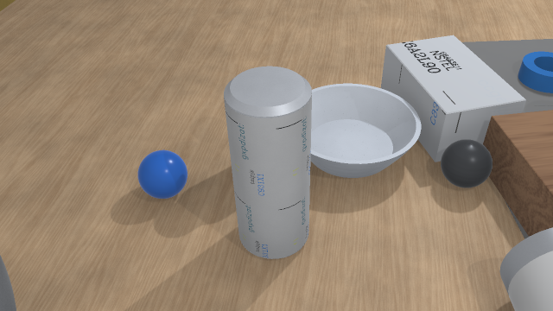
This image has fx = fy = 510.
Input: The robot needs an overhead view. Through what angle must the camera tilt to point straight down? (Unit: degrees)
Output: 50
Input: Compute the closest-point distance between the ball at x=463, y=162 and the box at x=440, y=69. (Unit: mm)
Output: 7
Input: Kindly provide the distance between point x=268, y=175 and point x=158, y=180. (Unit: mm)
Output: 120
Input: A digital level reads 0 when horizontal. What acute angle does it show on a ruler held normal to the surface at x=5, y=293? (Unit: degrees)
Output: 6
